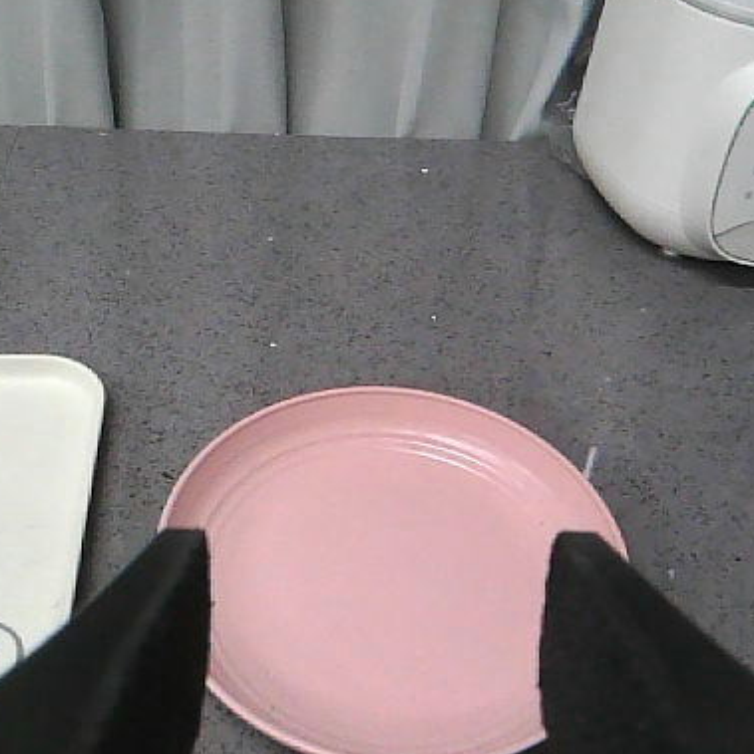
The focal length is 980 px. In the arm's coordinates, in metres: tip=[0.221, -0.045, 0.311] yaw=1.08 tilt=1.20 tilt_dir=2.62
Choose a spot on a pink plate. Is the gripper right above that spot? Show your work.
Pink plate: pixel (380, 522)
Going straight down, the gripper lands: below the picture
Error right in the picture ≈ 0.028 m
Error up in the picture ≈ 0.212 m
Picture right, in the arm's axes = (cos(yaw), sin(yaw)) = (cos(1.08), sin(1.08)) = (0.471, 0.882)
Picture up, in the arm's axes = (-sin(yaw), cos(yaw)) = (-0.882, 0.471)
Move = error right × picture right + error up × picture up = 0.028 × (0.471, 0.882) + 0.212 × (-0.882, 0.471) = (-0.174, 0.125) m
New position = tip + move = (0.221, -0.045) + (-0.174, 0.125) = (0.047, 0.080) m
Distance to move = √((-0.174)² + 0.125²) = 0.214 m
Lined up (within 0.02 m)? 0.214 ≥ 0.02, so no
